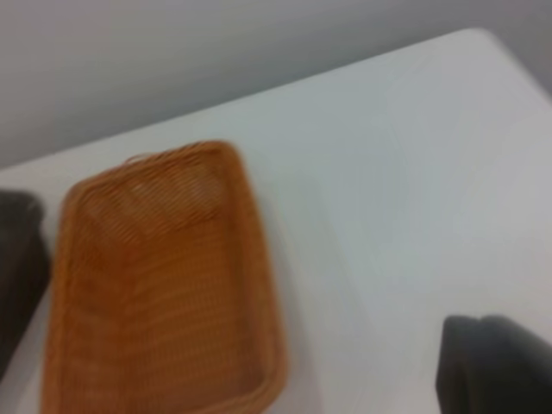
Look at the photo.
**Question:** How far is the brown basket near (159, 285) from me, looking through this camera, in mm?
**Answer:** 599 mm

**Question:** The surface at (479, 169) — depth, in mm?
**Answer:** 627 mm

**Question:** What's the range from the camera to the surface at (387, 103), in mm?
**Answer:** 726 mm

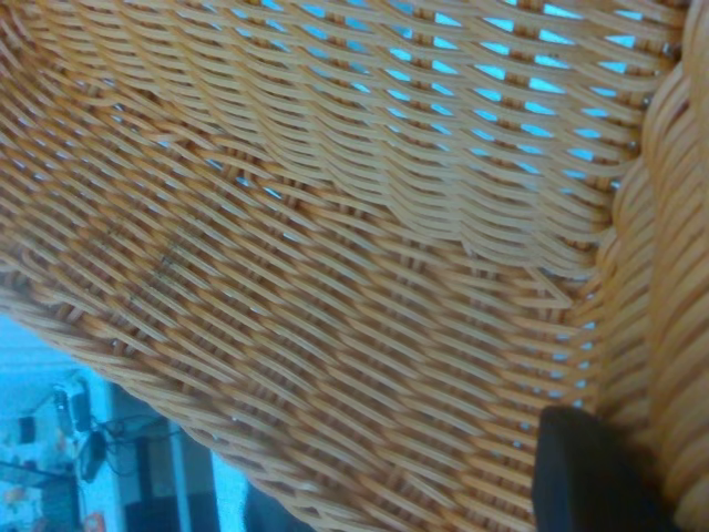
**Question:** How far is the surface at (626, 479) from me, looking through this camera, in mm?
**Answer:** 96 mm

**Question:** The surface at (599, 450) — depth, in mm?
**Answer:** 103 mm

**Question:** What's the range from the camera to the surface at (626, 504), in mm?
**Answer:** 90 mm

